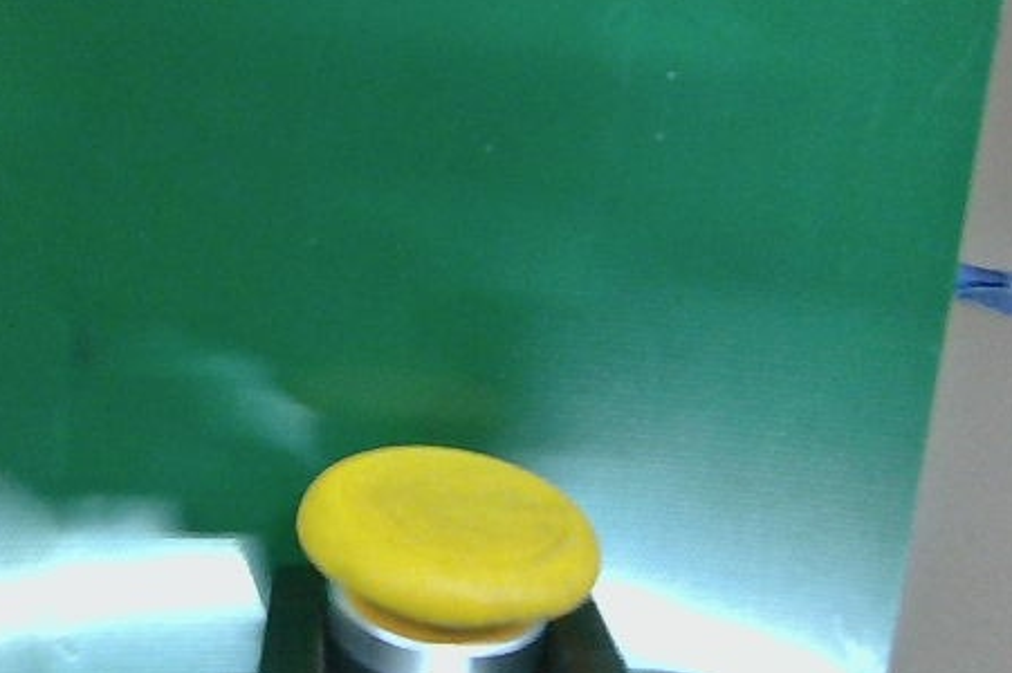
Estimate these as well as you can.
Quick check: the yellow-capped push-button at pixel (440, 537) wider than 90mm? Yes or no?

No

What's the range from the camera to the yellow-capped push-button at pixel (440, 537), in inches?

About 5.3in

